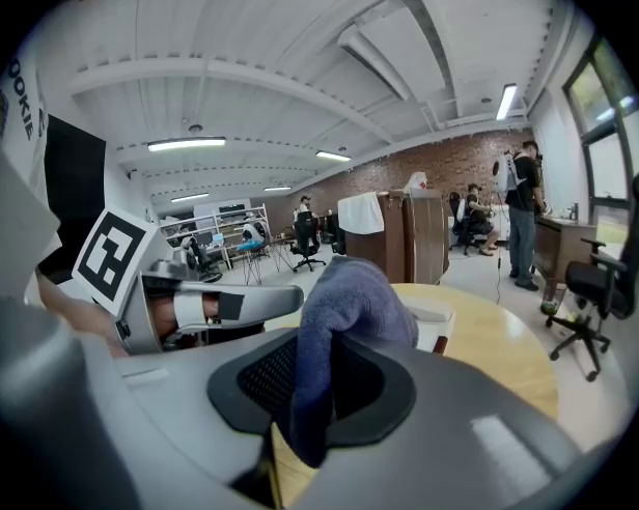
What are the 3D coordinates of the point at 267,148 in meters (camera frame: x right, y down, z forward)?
(-1.197, -2.436, 3.048)

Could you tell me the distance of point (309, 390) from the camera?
0.081 meters

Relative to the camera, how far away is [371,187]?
4.311 m

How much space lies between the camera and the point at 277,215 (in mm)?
5531

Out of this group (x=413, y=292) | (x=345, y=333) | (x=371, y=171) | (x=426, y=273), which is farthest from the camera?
(x=371, y=171)

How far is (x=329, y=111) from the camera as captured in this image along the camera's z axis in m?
2.178

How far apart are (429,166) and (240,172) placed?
202.74 inches

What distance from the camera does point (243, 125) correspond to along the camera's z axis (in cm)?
211.2

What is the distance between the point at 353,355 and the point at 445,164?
4452mm

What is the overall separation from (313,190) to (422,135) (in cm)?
417.1

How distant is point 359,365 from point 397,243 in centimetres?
102.1

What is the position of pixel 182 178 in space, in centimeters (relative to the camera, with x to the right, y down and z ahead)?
(-381.8, -210.2, 320.3)

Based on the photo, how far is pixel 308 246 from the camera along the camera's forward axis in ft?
9.603

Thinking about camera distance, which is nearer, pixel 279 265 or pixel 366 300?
pixel 366 300

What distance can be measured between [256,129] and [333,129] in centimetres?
159.0

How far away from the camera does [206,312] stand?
0.107 meters

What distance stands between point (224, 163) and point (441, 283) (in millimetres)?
5095

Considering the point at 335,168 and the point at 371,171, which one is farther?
the point at 335,168

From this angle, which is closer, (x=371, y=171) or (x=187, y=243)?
(x=187, y=243)

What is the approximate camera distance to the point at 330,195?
18.002ft

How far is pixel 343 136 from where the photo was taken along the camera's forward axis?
3138mm

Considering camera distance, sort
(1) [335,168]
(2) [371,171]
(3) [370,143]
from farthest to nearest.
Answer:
(1) [335,168], (2) [371,171], (3) [370,143]

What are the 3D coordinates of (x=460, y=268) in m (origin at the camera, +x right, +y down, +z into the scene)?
(2.016, 0.212, 1.802)
